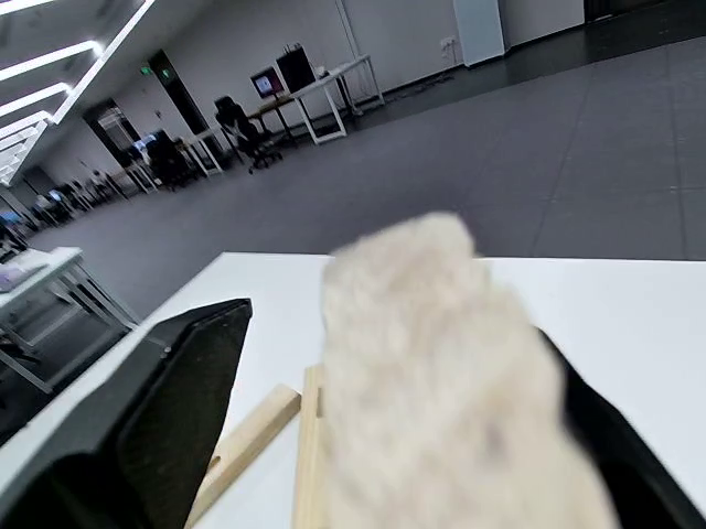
How far back from the lens is pixel (673, 204)?
(1) 100.0 inches
(2) 22.3 inches
(3) 47.2 inches
(3)
From the camera, how far is pixel (579, 277)?
(1) 13.0 inches
(2) 5.1 inches
(3) 8.1 inches
(1)
What is the distance between pixel (673, 204) and pixel (233, 454), measured point to point?
(1) 26.6 inches
(2) 41.1 inches
(3) 63.5 inches
(4) 17.2 inches
(3)
Which one is farther, camera-wise: pixel (313, 473) or pixel (233, 454)?
(1) pixel (233, 454)
(2) pixel (313, 473)
(1)
Please tell me the depth of pixel (226, 494) as seen from the camera.
(1) 1.4 inches
(2) 11.8 inches
(3) 2.8 inches
(4) 5.8 inches
(2)
From the viewpoint of this shot, is pixel (655, 327) under 20 inches away?
(1) Yes
(2) No
(1)
Estimate how far from the lens pixel (664, 443) is.
(1) 4.6 inches
(2) 8.2 inches
(3) 14.6 inches
(2)
